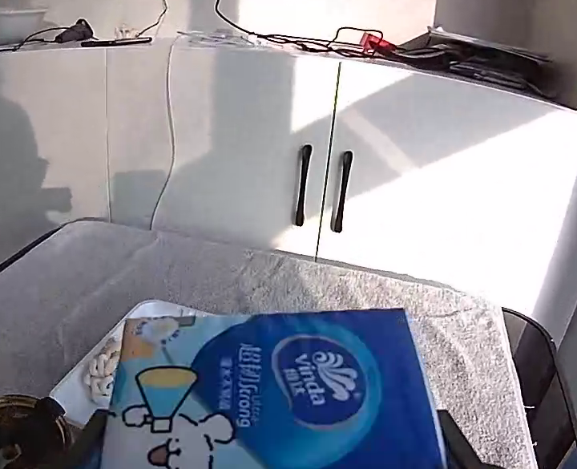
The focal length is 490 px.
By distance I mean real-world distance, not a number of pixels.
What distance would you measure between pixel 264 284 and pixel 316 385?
1.791ft

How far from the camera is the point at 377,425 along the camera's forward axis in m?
0.095

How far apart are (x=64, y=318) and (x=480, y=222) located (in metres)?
0.603

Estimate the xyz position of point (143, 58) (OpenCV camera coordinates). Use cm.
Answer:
(-23.1, -28.9, 73.8)

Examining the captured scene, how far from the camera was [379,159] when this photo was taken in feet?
2.373

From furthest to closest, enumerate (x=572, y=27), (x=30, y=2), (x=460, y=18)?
(x=30, y=2)
(x=460, y=18)
(x=572, y=27)

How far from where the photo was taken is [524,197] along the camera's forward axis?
690 millimetres

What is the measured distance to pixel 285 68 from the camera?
702mm

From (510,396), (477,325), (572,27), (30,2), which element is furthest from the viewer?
(30,2)

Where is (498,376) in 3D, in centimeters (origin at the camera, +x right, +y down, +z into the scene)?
(24.0, 15.6, 50.6)

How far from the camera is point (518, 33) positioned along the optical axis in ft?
3.111

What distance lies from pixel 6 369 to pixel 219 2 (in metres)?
0.944

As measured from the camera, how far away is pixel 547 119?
640 mm

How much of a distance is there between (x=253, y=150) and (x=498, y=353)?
46.5 centimetres

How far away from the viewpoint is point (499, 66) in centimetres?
73.5

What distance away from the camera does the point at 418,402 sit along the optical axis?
0.099 metres

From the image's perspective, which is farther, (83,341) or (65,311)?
(65,311)

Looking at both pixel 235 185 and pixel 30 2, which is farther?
pixel 30 2

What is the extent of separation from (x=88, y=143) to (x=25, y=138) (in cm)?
15.4

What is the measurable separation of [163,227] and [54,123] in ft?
0.945

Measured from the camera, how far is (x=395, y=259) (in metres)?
0.776

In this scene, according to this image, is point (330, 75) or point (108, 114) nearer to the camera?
point (330, 75)

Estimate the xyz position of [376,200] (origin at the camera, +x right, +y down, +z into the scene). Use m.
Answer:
(0.134, -0.054, 0.746)
